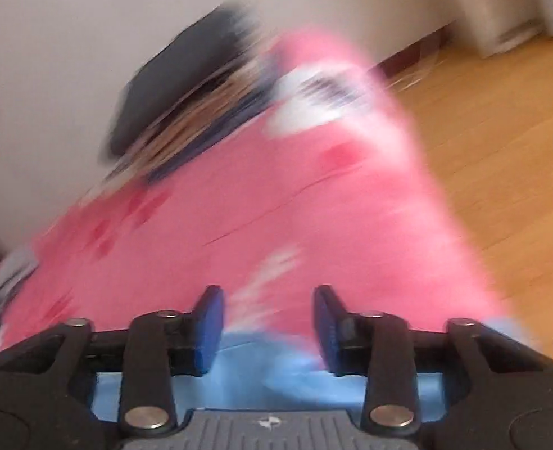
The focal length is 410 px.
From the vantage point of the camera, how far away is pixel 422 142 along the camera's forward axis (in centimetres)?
113.9

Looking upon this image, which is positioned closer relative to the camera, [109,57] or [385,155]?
[385,155]

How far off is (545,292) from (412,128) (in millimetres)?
696

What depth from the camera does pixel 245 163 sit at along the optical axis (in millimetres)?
479

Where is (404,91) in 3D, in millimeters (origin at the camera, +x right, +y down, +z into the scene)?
(444, -454, 1355)

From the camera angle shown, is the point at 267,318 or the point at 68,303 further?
the point at 68,303

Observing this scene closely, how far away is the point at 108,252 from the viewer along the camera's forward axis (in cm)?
56.6

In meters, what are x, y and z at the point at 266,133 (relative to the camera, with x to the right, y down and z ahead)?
(-0.012, -0.112, 0.504)

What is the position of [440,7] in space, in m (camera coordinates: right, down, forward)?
(0.614, -0.792, 1.319)

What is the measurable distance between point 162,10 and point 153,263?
1169 millimetres

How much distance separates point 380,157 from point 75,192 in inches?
65.44

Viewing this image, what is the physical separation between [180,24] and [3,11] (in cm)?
71.6

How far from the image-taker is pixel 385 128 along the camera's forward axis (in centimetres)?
43.7

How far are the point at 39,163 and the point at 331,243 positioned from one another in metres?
1.709

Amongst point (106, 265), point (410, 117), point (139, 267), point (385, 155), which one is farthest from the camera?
point (410, 117)

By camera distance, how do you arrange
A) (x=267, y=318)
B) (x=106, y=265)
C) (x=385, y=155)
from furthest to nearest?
(x=106, y=265) > (x=385, y=155) > (x=267, y=318)

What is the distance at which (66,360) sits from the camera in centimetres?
7.1

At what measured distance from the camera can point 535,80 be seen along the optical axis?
1008mm

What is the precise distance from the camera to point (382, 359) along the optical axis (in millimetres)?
77

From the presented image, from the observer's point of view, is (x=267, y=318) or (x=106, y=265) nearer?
(x=267, y=318)

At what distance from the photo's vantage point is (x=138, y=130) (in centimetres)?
56.4

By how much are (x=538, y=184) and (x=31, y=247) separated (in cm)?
114.5

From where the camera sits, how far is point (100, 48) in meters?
1.345
